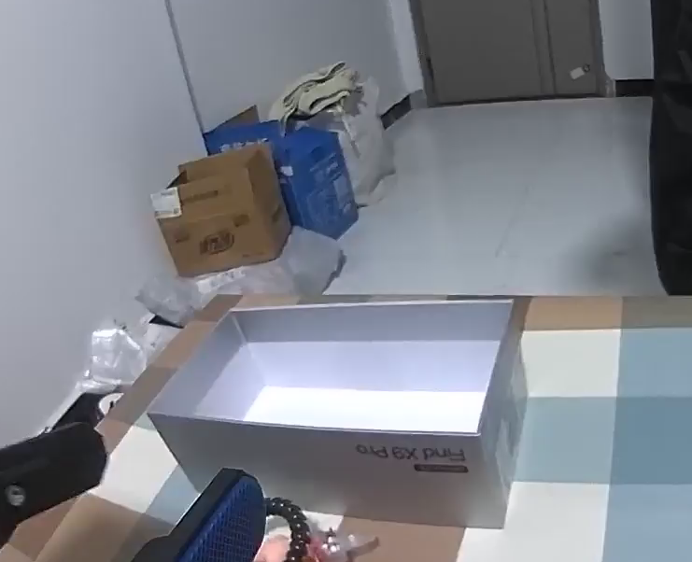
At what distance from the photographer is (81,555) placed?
0.971ft

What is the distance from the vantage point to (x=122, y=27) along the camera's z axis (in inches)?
48.30

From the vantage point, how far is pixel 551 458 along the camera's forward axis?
0.263 metres

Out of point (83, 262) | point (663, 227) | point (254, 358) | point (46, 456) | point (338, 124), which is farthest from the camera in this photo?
point (338, 124)

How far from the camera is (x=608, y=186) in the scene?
1.478 meters

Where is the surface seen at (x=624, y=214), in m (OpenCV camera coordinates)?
(0.695, -0.177, 1.328)

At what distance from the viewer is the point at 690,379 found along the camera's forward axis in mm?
273

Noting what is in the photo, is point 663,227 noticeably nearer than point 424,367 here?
No

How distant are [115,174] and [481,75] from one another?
72.46 inches

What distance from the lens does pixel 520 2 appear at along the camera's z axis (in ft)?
7.347

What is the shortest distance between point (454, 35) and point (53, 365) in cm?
216.6

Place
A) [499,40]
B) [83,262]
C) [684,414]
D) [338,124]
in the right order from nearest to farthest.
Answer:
[684,414]
[83,262]
[338,124]
[499,40]

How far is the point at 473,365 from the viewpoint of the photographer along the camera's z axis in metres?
0.313

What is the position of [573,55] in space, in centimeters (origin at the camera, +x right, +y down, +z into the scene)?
(94.7, -101.3, 225.5)

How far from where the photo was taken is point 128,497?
0.331m

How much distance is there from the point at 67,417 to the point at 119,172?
54.8 centimetres

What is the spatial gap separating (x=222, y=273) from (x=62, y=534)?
1016 mm

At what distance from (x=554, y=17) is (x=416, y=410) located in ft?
7.845

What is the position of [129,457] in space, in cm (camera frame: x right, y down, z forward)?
(-15.5, 11.5, 36.5)

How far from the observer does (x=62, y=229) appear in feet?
3.741

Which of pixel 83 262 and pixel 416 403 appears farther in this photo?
pixel 83 262

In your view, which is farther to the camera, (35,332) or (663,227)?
(35,332)

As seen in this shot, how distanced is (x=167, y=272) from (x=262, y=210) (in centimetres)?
32.5
